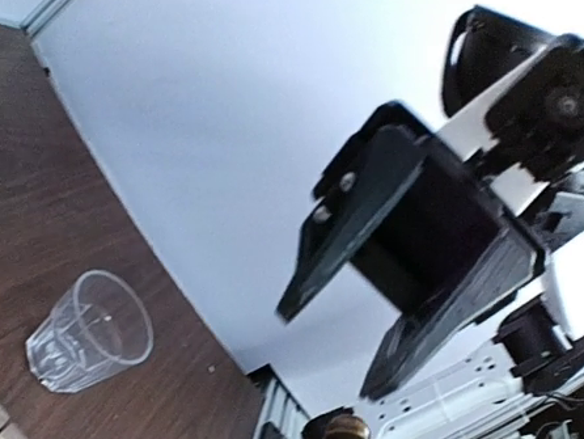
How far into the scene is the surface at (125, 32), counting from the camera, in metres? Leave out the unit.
0.629

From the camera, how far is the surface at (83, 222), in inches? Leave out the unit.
19.9

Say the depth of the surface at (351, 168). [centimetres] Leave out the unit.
17.9

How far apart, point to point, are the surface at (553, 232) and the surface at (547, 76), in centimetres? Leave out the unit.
16.5

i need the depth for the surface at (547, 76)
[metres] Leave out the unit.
0.119

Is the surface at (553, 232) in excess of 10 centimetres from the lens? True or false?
true

